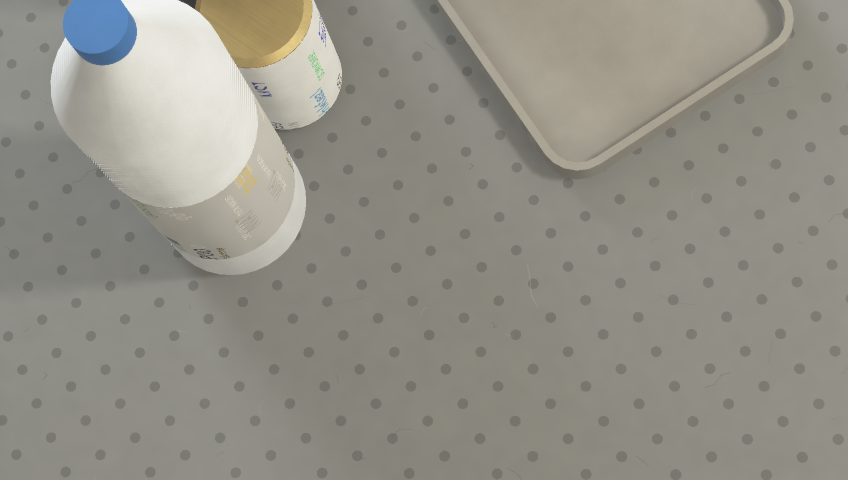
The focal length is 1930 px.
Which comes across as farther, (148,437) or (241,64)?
(148,437)

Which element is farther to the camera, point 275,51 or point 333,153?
point 333,153

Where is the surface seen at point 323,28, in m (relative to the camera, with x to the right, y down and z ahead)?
(-0.057, -0.121, 1.100)

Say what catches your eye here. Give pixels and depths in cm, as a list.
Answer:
- bottle (177, 131): 91.6 cm

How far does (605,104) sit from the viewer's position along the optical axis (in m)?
1.148

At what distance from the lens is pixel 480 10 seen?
117.1 centimetres

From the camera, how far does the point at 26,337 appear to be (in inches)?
45.42

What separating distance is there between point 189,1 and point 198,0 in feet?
0.345

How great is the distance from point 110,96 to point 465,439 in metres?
0.331

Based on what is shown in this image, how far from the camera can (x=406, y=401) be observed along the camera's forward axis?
1.120 meters

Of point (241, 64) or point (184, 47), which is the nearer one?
point (184, 47)

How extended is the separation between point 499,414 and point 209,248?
192 millimetres

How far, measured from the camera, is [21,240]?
1.169 m

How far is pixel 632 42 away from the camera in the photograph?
1.156 metres

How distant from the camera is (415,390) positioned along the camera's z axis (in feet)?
3.678

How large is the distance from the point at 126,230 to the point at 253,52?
0.171 m

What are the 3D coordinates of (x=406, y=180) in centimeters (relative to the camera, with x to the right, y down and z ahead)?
(-1.0, -3.6, 115.3)

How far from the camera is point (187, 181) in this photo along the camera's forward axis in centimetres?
96.4
